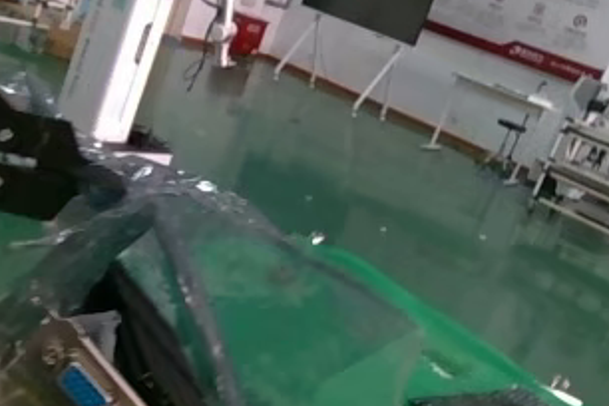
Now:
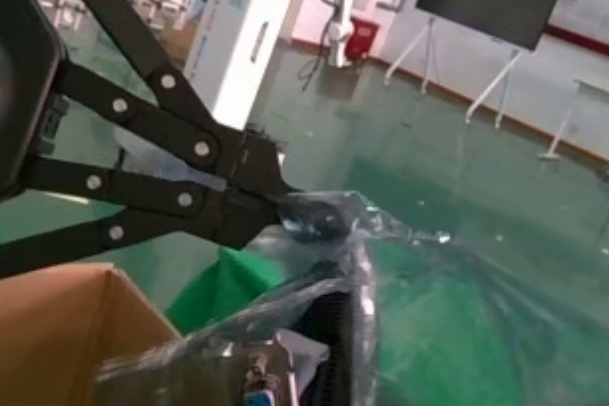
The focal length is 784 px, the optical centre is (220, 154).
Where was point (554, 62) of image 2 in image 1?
[433, 56]
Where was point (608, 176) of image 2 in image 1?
[485, 164]
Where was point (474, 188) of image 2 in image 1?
[361, 180]
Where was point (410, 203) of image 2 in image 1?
[299, 199]
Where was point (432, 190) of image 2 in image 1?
[321, 184]
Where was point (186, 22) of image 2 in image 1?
[73, 22]
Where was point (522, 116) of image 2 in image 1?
[406, 108]
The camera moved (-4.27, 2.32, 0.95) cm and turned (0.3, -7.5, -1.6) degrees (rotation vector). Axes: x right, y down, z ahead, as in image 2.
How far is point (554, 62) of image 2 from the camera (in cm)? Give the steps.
In image 1: (433, 56)
Lens distortion: small
Corrected for the turn = (433, 56) rotated by (-0.3, 7.5, 1.6) degrees = (551, 63)
Disparity in x = 551 - 554 = -3 px, too small to triangulate
Depth by eye ≈ 751.2 cm
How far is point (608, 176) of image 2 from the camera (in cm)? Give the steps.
In image 1: (485, 164)
Lens distortion: small
Corrected for the turn = (485, 164) rotated by (-0.3, 7.5, 1.6) degrees = (605, 178)
Disparity in x = 605 - 608 = -3 px, too small to triangulate
Depth by eye ≈ 706.9 cm
